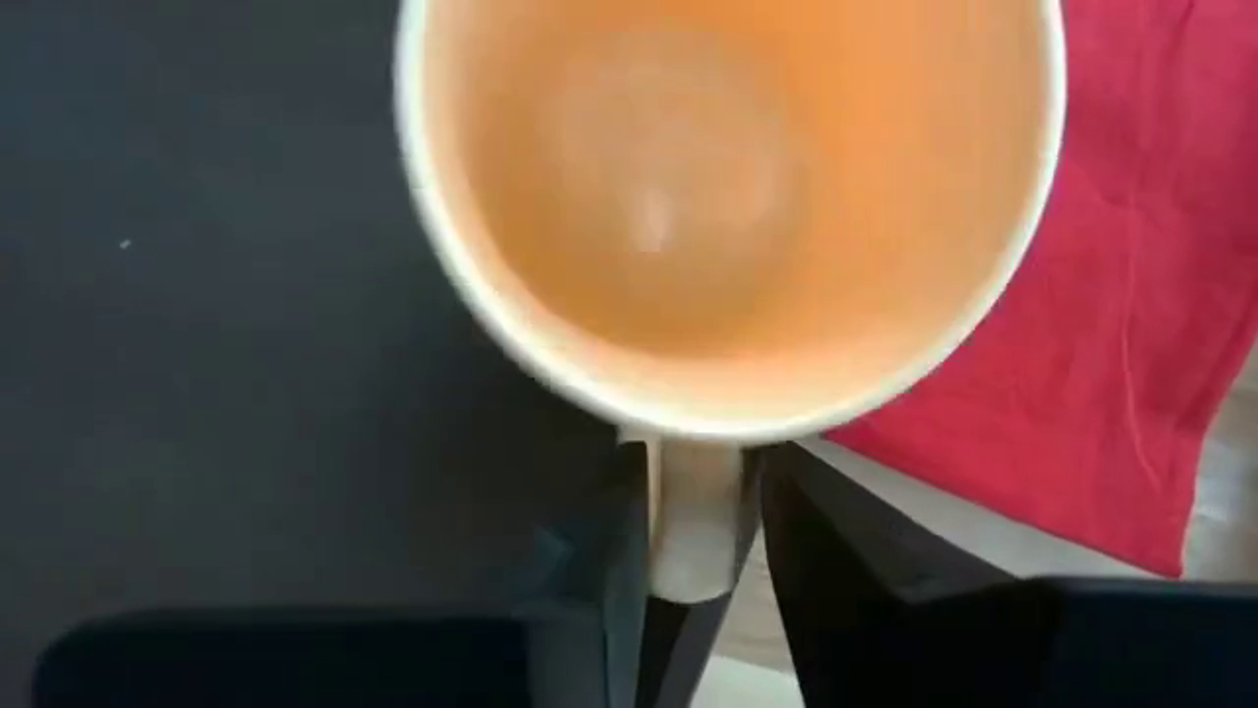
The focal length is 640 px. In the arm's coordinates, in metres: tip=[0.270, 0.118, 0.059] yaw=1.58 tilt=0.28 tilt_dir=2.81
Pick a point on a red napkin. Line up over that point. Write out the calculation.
Red napkin: pixel (1054, 421)
Where the gripper would land: (658, 403)
Error right in the picture ≈ 0.117 m
Error up in the picture ≈ -0.009 m
Picture right, in the arm's axes = (cos(yaw), sin(yaw)) = (cos(1.58), sin(1.58)) = (-0.009, 1.000)
Picture up, in the arm's axes = (-sin(yaw), cos(yaw)) = (-1.000, -0.009)
Move = error right * picture right + error up * picture up = 0.117 * (-0.009, 1.000) + (-0.009) * (-1.000, -0.009) = (0.008, 0.117) m
Goal = tip + move = (0.270, 0.118) + (0.008, 0.117) = (0.278, 0.235) m
Length of the move = sqrt(0.008^2 + 0.117^2) = 0.117 m
Lined up before moving (within 0.02 m)? 0.117 >= 0.02, so no
